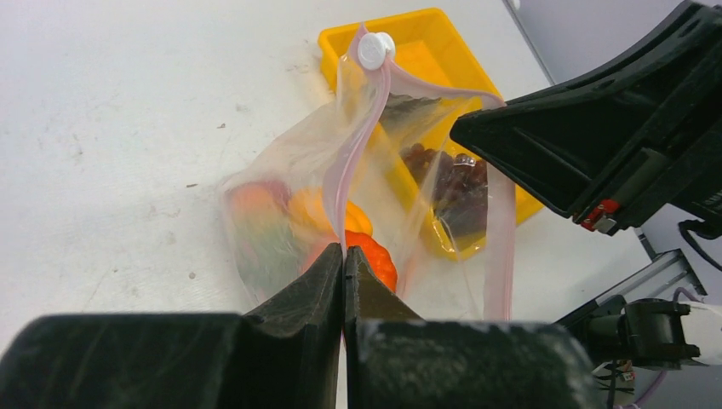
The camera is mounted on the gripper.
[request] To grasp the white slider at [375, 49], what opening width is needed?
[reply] 0.016 meters
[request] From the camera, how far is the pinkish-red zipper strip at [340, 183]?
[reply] 0.147 meters
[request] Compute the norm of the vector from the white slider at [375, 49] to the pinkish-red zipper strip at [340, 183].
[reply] 0.063 meters
